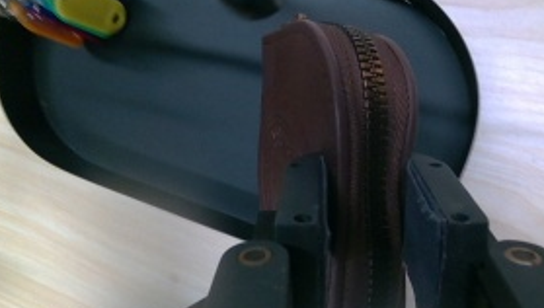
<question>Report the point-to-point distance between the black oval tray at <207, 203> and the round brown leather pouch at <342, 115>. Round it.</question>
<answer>7 inches</answer>
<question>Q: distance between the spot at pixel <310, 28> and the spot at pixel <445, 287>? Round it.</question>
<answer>3 inches</answer>
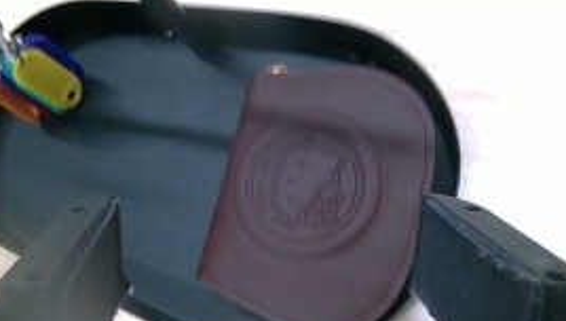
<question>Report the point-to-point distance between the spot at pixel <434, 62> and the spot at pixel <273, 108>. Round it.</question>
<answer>3 inches</answer>
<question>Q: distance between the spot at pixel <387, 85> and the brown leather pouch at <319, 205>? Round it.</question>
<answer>2 inches</answer>
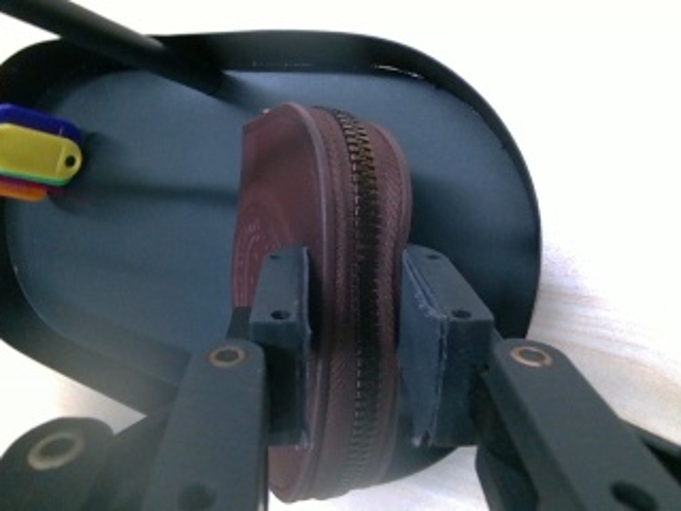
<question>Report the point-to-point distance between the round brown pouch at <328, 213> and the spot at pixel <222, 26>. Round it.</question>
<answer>6 inches</answer>
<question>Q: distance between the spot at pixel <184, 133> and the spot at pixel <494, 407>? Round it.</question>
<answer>7 inches</answer>
